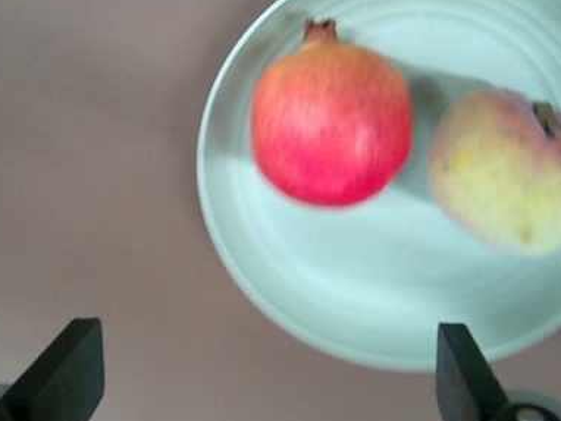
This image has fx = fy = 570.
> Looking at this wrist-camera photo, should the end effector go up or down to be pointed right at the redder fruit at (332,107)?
Up.
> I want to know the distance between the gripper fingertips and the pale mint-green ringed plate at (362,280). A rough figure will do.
17 centimetres.
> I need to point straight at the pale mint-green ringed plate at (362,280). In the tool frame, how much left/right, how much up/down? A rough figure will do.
Right: 4 centimetres / down: 5 centimetres.
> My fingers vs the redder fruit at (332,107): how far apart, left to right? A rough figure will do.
Right: 2 centimetres.
